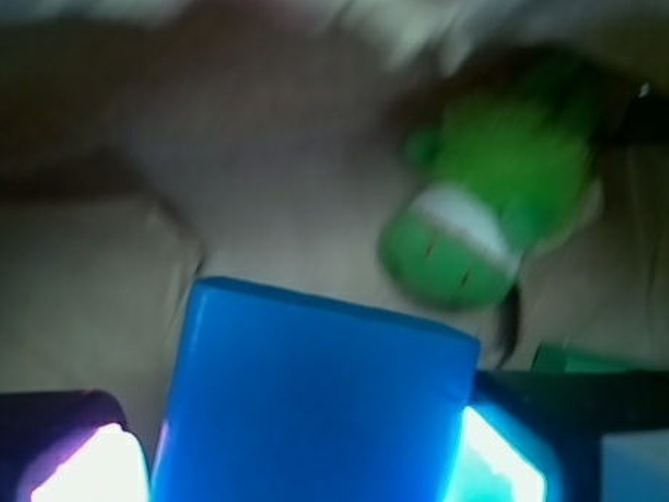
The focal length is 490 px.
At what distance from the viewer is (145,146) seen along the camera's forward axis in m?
0.16

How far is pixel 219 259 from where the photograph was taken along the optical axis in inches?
6.51

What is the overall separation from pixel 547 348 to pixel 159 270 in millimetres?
141

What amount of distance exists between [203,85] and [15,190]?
0.249 ft

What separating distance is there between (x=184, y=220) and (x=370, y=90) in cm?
8.8

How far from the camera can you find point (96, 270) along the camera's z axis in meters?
0.15

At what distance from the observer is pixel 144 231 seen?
16.0 cm

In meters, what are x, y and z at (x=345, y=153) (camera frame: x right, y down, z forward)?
(0.004, -0.036, 0.183)

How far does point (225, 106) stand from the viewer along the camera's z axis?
0.569ft

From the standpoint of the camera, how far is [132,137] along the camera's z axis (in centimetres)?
16.4

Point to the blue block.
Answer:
(307,451)

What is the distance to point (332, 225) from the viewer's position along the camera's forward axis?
177mm

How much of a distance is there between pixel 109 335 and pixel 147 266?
0.03 m

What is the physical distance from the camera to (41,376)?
0.14 metres

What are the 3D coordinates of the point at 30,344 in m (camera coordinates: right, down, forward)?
(-0.099, 0.031, 0.145)
